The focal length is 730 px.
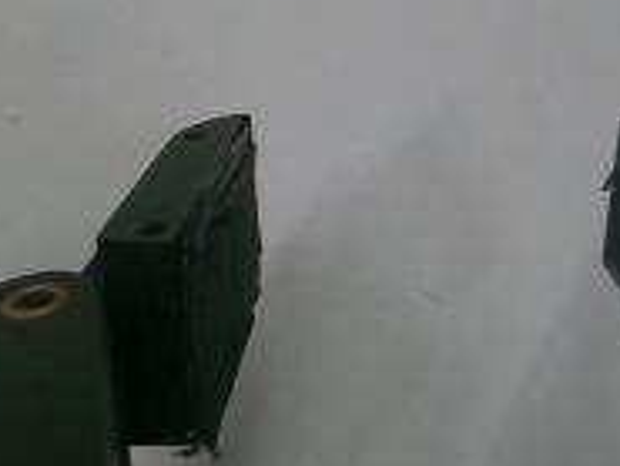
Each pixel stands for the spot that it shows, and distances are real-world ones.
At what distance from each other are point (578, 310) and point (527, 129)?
0.127 feet

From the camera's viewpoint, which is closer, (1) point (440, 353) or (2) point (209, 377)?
(2) point (209, 377)

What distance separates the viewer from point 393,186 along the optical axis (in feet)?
0.46

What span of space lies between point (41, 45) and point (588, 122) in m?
0.11

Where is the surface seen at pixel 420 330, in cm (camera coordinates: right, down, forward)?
(2.0, 1.7, 13.2)

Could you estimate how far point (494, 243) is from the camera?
138mm

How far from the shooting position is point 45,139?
140 millimetres

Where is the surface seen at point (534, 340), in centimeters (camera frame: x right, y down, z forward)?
(4.2, 2.0, 13.2)

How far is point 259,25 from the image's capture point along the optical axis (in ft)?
0.49

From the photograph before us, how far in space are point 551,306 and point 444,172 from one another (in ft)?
0.11

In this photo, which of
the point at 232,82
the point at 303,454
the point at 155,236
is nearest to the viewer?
the point at 155,236

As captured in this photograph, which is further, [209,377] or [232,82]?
[232,82]

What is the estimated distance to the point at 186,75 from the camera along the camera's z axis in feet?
0.48

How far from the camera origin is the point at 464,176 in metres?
0.14

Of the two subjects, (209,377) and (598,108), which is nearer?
(209,377)

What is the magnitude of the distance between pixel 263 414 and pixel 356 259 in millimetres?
32

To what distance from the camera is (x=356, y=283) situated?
13.4 centimetres

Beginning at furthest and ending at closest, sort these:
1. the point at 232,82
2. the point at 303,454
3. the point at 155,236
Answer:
the point at 232,82, the point at 303,454, the point at 155,236

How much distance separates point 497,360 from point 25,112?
99 mm

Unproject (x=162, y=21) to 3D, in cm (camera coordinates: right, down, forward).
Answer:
(-3.0, -4.3, 15.0)

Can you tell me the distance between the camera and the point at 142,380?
80 millimetres

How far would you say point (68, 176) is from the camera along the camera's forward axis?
0.451 ft
